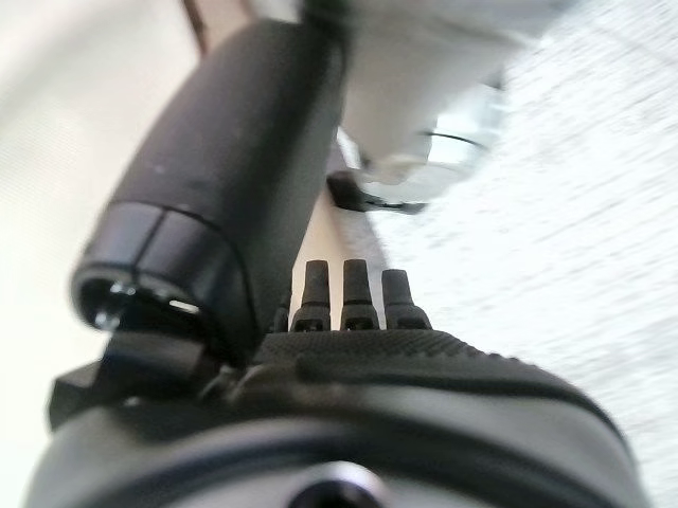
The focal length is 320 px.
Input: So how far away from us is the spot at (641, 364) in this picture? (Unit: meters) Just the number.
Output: 0.513
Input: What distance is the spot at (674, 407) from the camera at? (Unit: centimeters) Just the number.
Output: 50.9
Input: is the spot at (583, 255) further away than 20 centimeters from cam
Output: yes
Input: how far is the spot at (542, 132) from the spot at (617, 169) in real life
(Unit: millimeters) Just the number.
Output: 123
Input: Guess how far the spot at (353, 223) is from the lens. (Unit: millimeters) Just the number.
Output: 589
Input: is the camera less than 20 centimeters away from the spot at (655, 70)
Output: no
